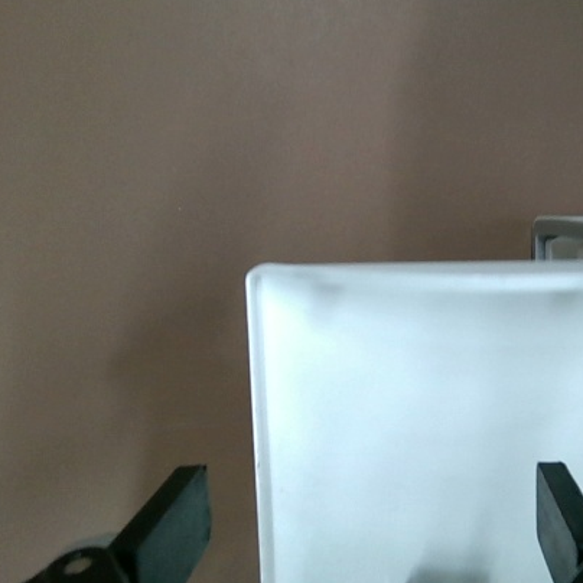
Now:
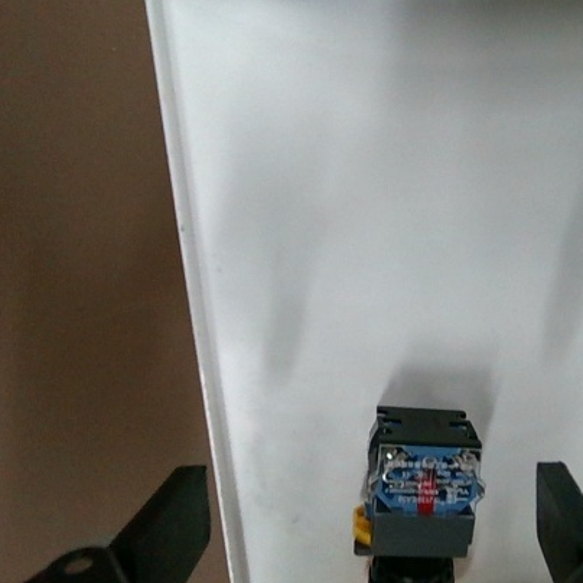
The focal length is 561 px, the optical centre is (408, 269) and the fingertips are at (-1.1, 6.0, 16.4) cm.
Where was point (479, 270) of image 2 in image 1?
[485, 498]
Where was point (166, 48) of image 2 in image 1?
[258, 330]
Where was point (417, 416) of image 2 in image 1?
out of view
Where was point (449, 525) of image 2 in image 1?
out of view
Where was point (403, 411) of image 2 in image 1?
out of view
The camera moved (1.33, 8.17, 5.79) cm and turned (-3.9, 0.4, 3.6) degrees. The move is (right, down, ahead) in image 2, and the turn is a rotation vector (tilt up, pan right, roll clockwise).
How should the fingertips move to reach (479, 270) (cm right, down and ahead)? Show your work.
In image 1: (485, 498)
Lens distortion: small
Corrected for the turn = (485, 498) rotated by (3.9, -0.4, -3.6) degrees = (492, 449)
Shift in y = 449 - 270 = 179 px
Pixels from centre = 449 - 269 = 180 px
Depth = (focal length × move down - pixels from centre × move ahead) / shift = (561 × 8.17 - 180 × 5.79) / 179 = (4583.37 - 1042.2) / 179 = 3541.17 / 179 = 19.8 cm
Right of the camera = (x - centre x) × depth / focal length = (479 - 408) × 19.8 / 561 = 2.5 cm
Down from the camera = (y - centre y) × depth / focal length = (270 - 269) × 19.8 / 561 = 0.0 cm
Offset = (right, down, depth) - fingertips = (2.5, 0.0, 19.8) - (-1.1, 6.0, 16.4) = (3.6, -6.0, 3.4) cm
Would closing now pinch that exact spot? no
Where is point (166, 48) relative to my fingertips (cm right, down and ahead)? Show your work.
In image 1: (258, 330)
Lens distortion: small
Corrected for the turn = (258, 330) rotated by (3.9, -0.4, -3.6) degrees = (258, 301)
Shift in y = 301 - 48 = 253 px
Pixels from centre = 301 - 269 = 32 px
Depth = (focal length × move down - pixels from centre × move ahead) / shift = (561 × 8.17 - 32 × 5.79) / 253 = (4583.37 - 185.28) / 253 = 4398.09 / 253 = 17.4 cm
Right of the camera = (x - centre x) × depth / focal length = (166 - 408) × 17.4 / 561 = -7.5 cm
Down from the camera = (y - centre y) × depth / focal length = (48 - 269) × 17.4 / 561 = -6.9 cm
Offset = (right, down, depth) - fingertips = (-7.5, -6.9, 17.4) - (-1.1, 6.0, 16.4) = (-6.4, -12.9, 1.0) cm
Would closing now pinch that exact spot? no
